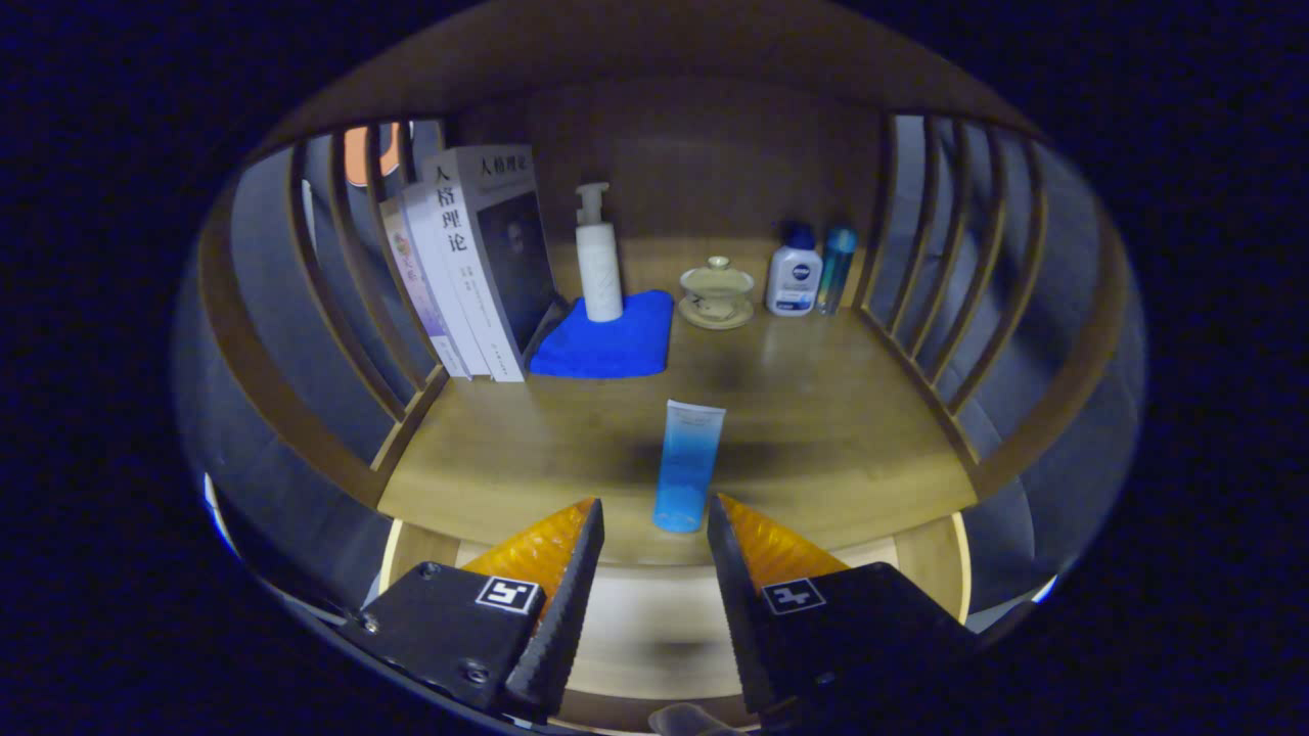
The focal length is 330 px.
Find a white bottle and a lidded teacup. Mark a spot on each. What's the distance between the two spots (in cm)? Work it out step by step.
White bottle: pixel (795, 278), depth ≈ 35.2 cm
Lidded teacup: pixel (717, 289), depth ≈ 32.7 cm
Difference across the image ≈ 10.3 cm
Depth difference = 35.2 - 32.7 = 2.5 cm
Distance = sqrt(difference across the image^2 + depth difference^2) = sqrt(10.3^2 + 2.5^2) = 10.6 cm
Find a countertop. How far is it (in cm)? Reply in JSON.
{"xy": [818, 420], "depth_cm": 25.8}
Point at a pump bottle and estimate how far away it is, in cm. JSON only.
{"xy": [599, 256], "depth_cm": 32.2}
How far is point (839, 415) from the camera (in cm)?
25.9
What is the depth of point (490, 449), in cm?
24.0
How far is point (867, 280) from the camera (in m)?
0.360
